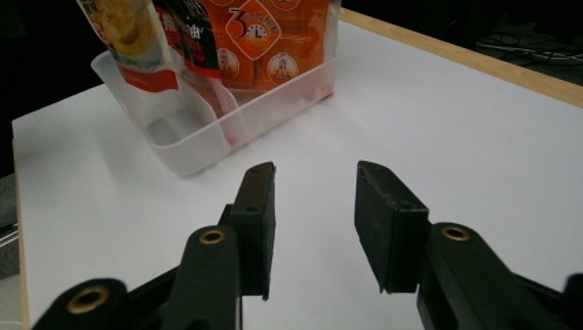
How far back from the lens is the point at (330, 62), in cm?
32.3 cm

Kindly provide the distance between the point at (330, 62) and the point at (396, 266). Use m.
0.283 m

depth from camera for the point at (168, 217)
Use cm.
27.1 cm

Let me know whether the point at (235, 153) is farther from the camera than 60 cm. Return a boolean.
false

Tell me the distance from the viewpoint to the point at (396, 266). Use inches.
3.0 in

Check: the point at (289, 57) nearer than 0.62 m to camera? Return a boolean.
true

